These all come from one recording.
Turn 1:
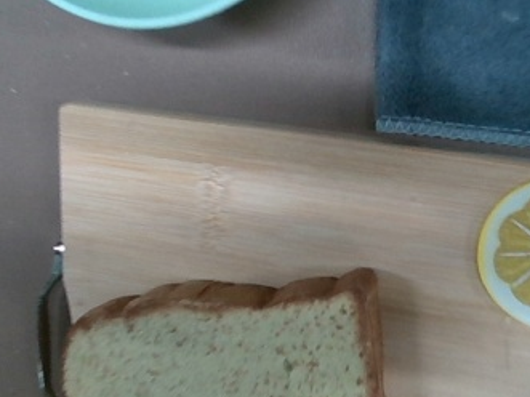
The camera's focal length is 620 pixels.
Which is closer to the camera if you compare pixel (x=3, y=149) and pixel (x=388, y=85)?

pixel (x=388, y=85)

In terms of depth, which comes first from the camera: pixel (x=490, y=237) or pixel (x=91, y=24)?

pixel (x=490, y=237)

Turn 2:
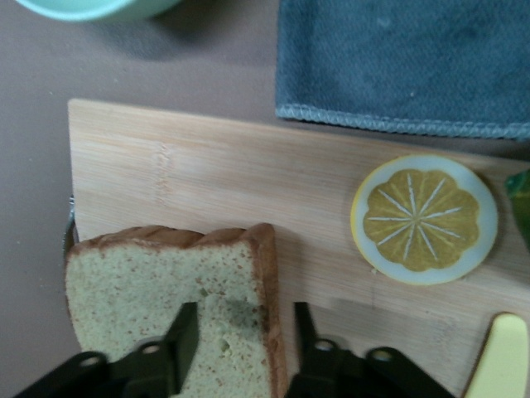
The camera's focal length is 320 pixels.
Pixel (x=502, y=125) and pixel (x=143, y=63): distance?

approx. 7.1 in

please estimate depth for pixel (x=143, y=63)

approx. 7.1 in

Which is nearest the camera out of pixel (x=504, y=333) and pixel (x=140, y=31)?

pixel (x=504, y=333)

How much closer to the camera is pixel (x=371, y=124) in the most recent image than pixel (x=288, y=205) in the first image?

4.0 in

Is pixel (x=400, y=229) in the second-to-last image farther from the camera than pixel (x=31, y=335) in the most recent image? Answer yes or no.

no

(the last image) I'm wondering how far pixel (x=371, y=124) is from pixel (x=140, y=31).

approx. 5.4 in

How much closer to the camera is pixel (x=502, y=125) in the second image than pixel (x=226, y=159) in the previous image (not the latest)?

4.6 in

